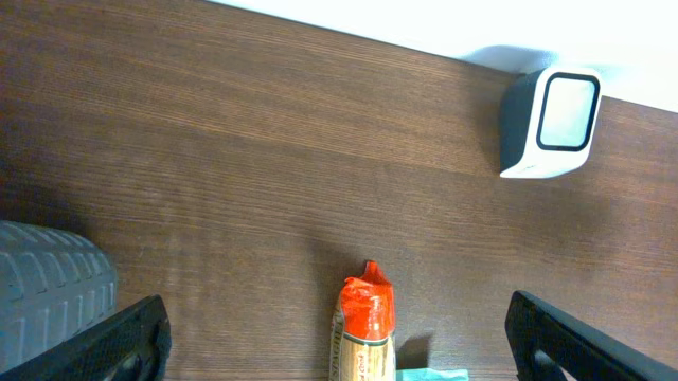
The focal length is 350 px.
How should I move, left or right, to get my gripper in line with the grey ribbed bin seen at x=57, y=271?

Relative to my fingers, the grey ribbed bin is on my left.

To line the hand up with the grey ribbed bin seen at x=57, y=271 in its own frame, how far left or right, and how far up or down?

To line the gripper up with the grey ribbed bin seen at x=57, y=271 in its own frame, it should move 0.192 meters to the left and 0.079 meters down.

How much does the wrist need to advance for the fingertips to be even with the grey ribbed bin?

Projected onto the approach axis, the distance from the fingertips to the grey ribbed bin comes to 0.112 meters.

